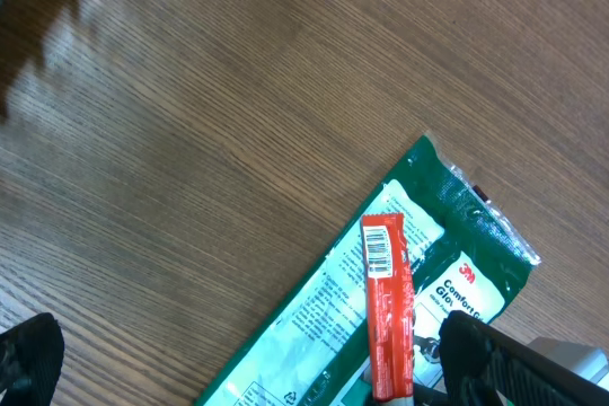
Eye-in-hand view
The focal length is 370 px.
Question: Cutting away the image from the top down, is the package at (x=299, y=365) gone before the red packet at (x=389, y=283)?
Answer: no

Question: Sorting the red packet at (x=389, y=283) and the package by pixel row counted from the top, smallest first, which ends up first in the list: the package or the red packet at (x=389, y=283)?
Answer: the red packet

